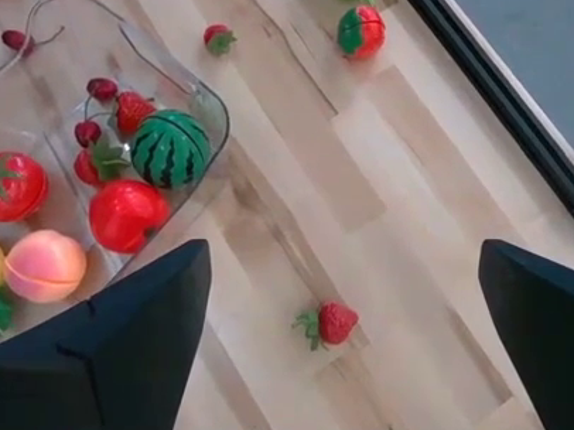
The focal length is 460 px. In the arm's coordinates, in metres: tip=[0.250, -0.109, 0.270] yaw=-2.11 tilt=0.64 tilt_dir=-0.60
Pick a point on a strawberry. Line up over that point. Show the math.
Strawberry: pixel (334, 321)
Where the gripper would land: (312, 298)
Offset right in the image ≈ 0.016 m
Offset up in the image ≈ -0.017 m
Image right, in the arm's axes = (cos(yaw), sin(yaw)) = (cos(-2.11), sin(-2.11)) = (-0.513, -0.858)
Image up, in the arm's axes = (-sin(yaw), cos(yaw)) = (0.858, -0.513)
Move = offset right * image right + offset up * image up = 0.016 * (-0.513, -0.858) + (-0.017) * (0.858, -0.513) = (-0.023, -0.005) m
Target = tip + move = (0.250, -0.109) + (-0.023, -0.005) = (0.227, -0.114) m
Length of the move = sqrt((-0.023)^2 + (-0.005)^2) = 0.024 m
Already lined up (within 0.02 m)? 0.024 >= 0.02, so no
